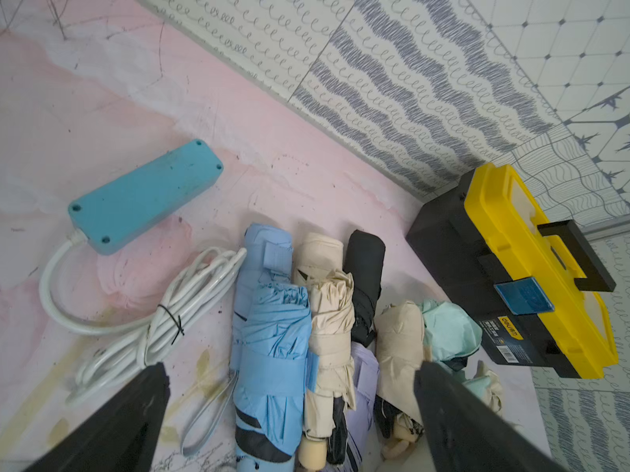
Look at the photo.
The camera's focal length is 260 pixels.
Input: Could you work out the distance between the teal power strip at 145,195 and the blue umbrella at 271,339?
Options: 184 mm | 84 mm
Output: 184 mm
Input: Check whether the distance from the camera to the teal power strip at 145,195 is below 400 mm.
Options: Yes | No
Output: Yes
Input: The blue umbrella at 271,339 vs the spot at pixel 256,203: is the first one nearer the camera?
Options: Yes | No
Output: Yes
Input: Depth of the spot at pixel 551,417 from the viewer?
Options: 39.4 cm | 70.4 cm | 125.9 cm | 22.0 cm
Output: 70.4 cm
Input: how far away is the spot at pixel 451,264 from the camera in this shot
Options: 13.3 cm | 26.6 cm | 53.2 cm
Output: 53.2 cm
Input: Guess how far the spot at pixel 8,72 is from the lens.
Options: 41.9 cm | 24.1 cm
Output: 24.1 cm
